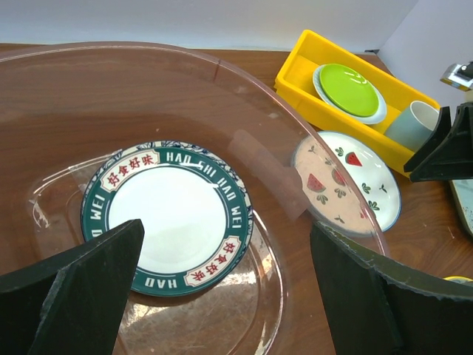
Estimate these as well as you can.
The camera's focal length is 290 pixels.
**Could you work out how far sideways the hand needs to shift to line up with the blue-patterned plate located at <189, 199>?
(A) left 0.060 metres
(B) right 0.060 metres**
(A) left 0.060 metres

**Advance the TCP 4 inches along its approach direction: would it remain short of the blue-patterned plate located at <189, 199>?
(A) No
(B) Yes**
(B) Yes

